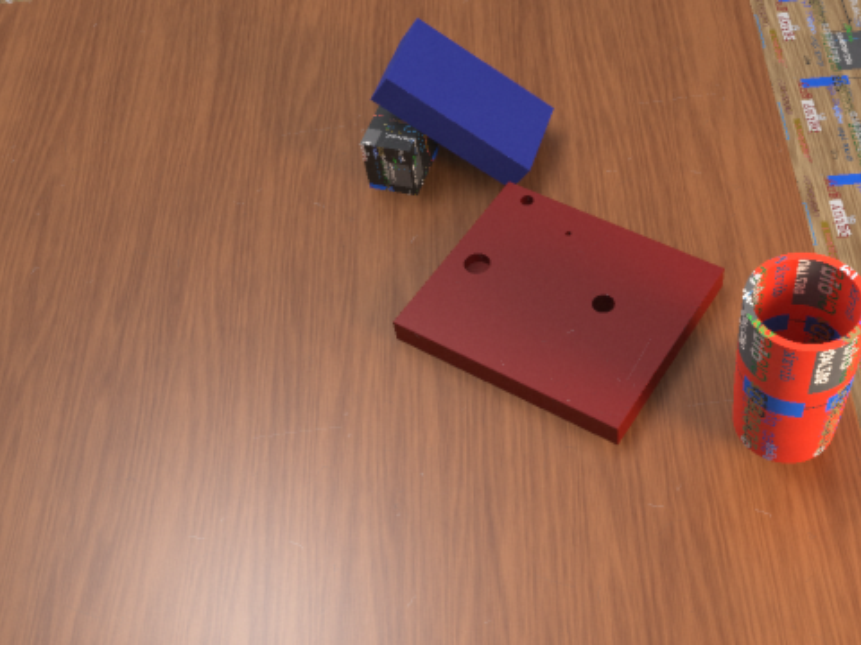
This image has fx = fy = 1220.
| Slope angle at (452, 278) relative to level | 0° |
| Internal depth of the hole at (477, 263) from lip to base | 0.9 cm |
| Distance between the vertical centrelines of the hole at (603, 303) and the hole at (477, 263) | 9.8 cm |
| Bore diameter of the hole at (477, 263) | 2.0 cm |
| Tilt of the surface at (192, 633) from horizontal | 0° |
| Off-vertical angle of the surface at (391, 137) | 90° |
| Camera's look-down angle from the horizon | 52° |
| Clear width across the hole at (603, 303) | 1.6 cm |
